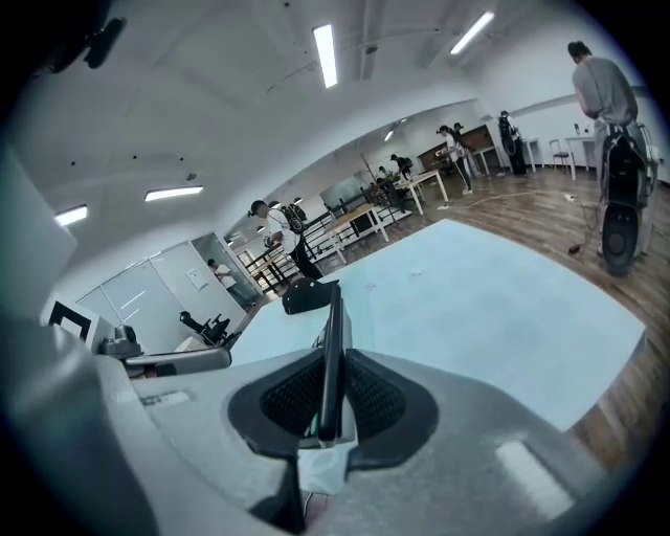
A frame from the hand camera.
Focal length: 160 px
Point (308, 140) — depth? Roughly is fine.
Close to 2.9 meters.
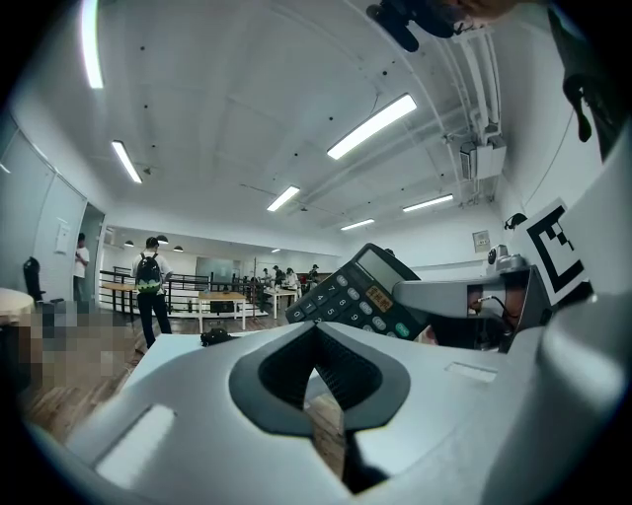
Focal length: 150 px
Point (206, 143) — depth? Roughly is fine.
Close to 2.2 meters.
